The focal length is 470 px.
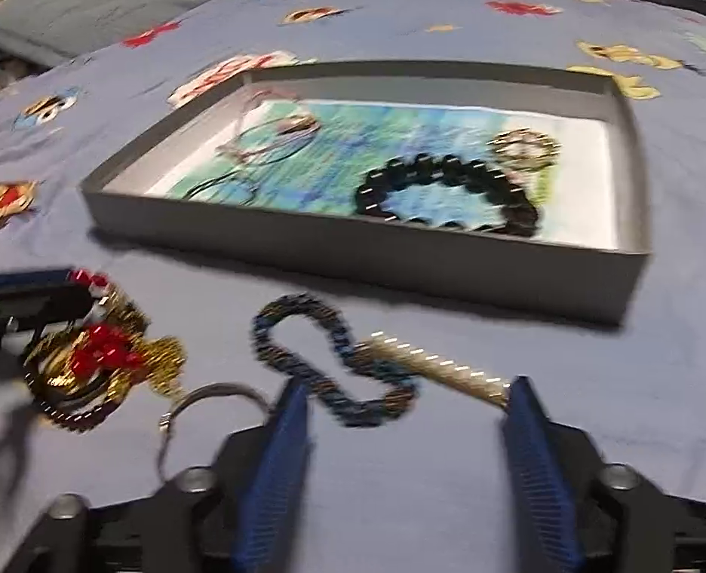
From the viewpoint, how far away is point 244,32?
2.064ft

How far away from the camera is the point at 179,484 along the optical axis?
7.7 cm

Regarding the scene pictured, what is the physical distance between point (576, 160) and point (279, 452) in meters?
0.226

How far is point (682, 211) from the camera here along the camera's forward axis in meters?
0.191

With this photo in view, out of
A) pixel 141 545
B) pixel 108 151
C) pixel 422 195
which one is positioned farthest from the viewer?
pixel 108 151

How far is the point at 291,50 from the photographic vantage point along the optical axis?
19.62 inches

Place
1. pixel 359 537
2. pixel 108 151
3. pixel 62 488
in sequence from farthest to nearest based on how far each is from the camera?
pixel 108 151, pixel 62 488, pixel 359 537

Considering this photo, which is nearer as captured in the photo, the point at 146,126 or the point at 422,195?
the point at 422,195

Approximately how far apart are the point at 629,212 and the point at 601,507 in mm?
152

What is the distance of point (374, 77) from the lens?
0.318 m

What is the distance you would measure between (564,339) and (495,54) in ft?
1.234

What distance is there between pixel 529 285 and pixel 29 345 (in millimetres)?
223

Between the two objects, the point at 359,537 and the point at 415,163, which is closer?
the point at 359,537

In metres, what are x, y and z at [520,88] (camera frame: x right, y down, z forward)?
(0.111, -0.134, 0.278)

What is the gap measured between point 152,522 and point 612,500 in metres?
0.079

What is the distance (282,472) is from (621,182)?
20.5 cm

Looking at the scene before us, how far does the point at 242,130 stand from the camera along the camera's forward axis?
33.3 cm

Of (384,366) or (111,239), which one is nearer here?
(384,366)

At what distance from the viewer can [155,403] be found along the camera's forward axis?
0.157 metres

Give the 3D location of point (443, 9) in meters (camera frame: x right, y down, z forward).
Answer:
(0.131, -0.431, 0.620)

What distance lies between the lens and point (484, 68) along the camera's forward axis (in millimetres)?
282

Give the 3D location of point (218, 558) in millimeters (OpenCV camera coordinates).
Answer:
(-23, 44, 64)

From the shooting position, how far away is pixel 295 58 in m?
0.472
